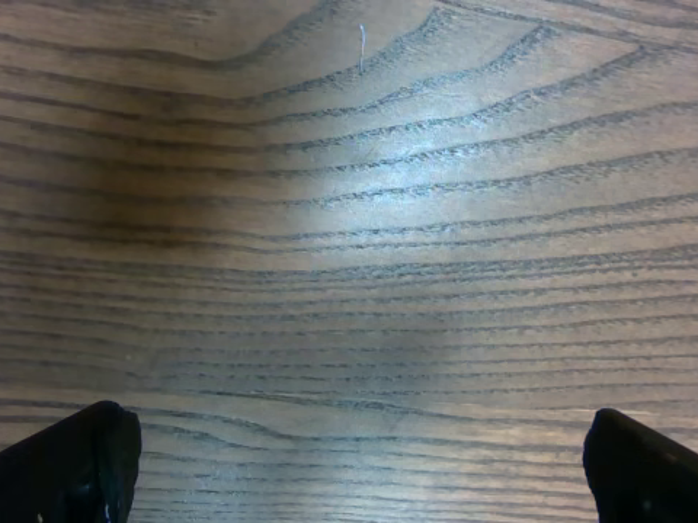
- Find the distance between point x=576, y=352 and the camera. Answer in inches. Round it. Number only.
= 6
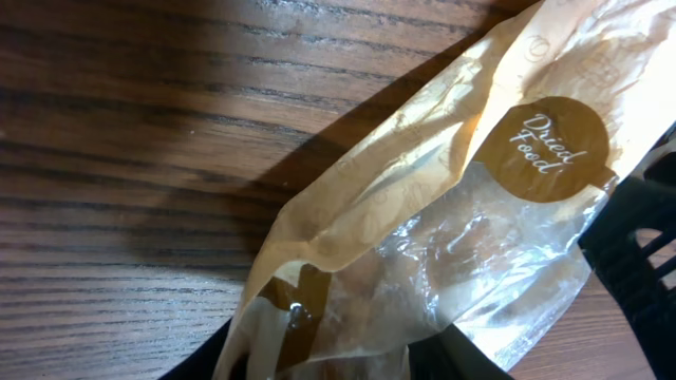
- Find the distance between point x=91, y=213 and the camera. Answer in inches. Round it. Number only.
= 3
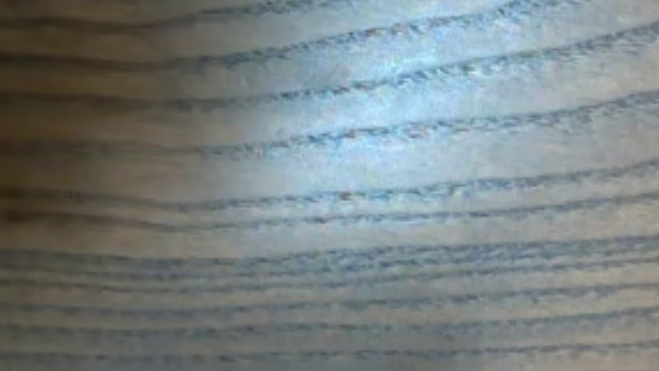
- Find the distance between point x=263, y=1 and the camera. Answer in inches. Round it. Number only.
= 5
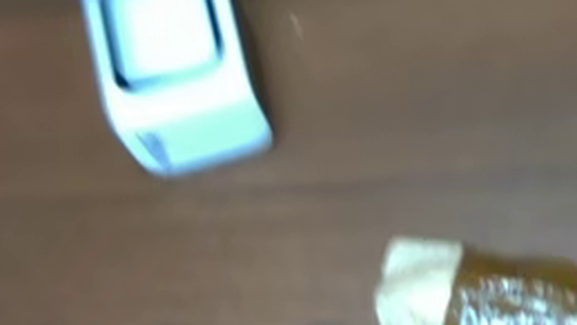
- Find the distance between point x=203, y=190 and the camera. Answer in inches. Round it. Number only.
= 20
